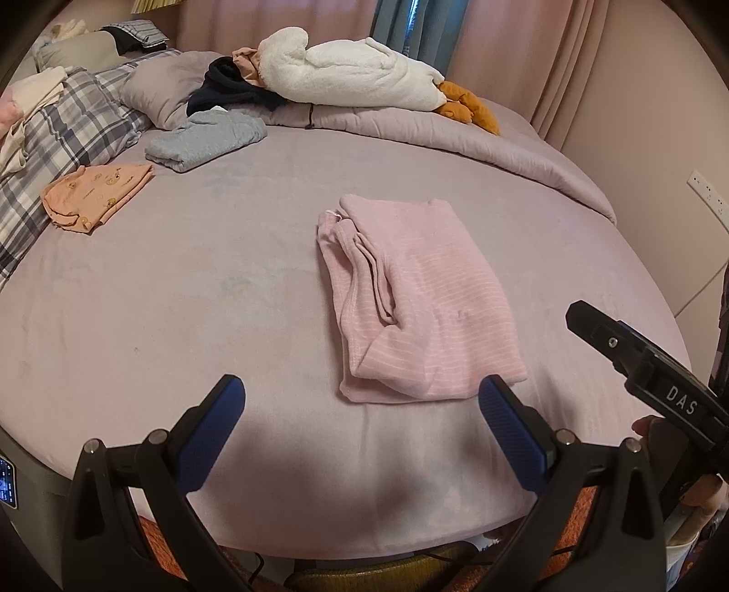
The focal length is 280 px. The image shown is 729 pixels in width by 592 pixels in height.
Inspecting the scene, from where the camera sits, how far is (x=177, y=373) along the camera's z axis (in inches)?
7.56

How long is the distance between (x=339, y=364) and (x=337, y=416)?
0.150ft

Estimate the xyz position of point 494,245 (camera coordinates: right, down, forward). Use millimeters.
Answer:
(200, -80, 393)

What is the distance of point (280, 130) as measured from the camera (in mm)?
562

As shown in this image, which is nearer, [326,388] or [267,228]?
[326,388]

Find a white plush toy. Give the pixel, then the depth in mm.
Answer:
[356, 74], 478 mm

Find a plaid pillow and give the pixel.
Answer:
(59, 136)

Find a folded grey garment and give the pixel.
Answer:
(205,139)

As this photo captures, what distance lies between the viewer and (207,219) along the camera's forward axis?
318mm

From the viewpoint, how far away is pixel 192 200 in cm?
34.1

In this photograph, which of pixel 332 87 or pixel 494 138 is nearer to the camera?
pixel 332 87

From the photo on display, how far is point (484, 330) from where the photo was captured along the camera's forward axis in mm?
231

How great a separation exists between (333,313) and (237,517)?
0.197 metres

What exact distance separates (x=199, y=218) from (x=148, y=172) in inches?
8.39

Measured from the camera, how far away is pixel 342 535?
0.142 metres

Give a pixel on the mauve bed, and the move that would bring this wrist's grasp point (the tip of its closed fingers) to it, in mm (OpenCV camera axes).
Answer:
(205, 295), offset (-160, -36, 117)

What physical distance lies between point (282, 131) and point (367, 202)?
430 millimetres

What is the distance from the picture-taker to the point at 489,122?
0.724 meters

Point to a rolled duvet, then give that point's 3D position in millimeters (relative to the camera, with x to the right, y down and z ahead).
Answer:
(454,132), at (228, -419, 595)

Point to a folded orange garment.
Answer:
[95,191]

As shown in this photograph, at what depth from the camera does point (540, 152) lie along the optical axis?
703 mm

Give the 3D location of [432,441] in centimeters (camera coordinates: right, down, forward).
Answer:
(5.4, 11.6, 19.7)

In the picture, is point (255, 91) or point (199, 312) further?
point (255, 91)
